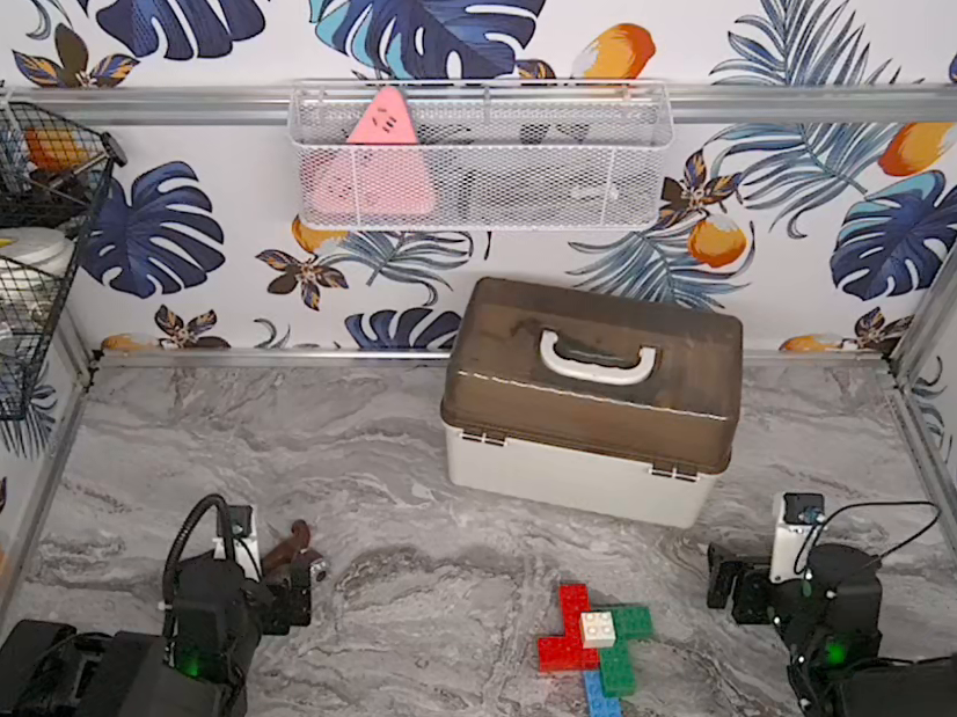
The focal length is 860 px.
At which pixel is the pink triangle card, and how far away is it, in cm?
(371, 176), 89.0 cm
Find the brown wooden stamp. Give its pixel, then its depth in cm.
(296, 549), 100.6 cm
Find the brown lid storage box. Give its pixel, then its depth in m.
(556, 401), 0.918 m
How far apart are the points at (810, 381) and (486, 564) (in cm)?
55.7
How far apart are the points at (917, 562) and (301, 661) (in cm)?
72.9
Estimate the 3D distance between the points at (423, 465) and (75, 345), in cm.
53.0
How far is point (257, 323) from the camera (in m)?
1.249
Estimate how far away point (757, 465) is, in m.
1.138
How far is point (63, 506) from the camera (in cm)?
109.3
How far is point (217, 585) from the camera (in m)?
0.757
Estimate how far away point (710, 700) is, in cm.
92.5
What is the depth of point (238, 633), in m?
0.777
